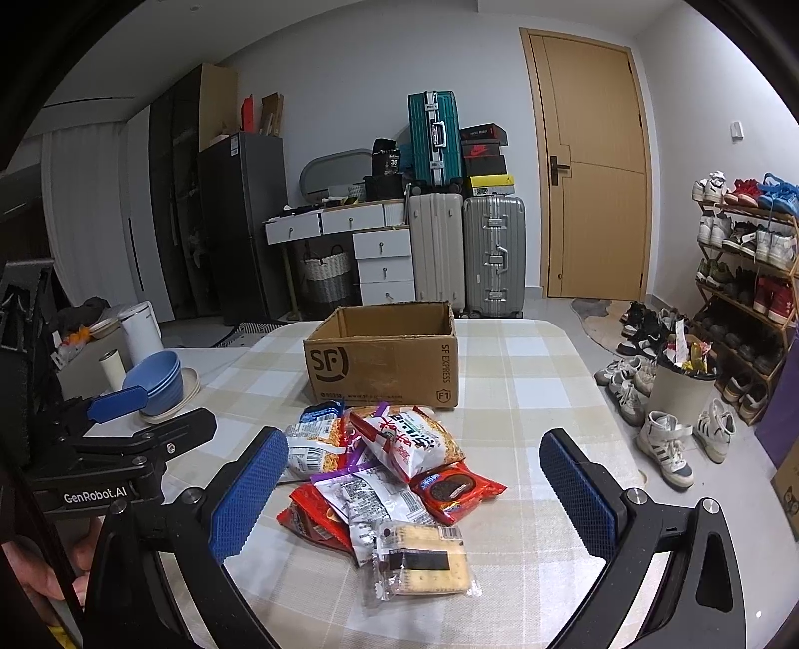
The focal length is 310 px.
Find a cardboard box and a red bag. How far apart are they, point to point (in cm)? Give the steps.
Cardboard box: at (395, 354), depth ≈ 39.6 cm
Red bag: at (450, 492), depth ≈ 27.3 cm
Gap in the image plane ≈ 14.4 cm
Depth gap = 39.6 − 27.3 = 12.3 cm
Straight-line distance = √(gap in the image plane² + depth gap²) = √(14.4² + 12.3²) = 18.9 cm
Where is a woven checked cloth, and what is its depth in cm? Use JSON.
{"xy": [525, 382], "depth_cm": 47.9}
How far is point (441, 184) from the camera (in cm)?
166.9
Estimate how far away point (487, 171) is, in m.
1.652
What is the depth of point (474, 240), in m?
1.717
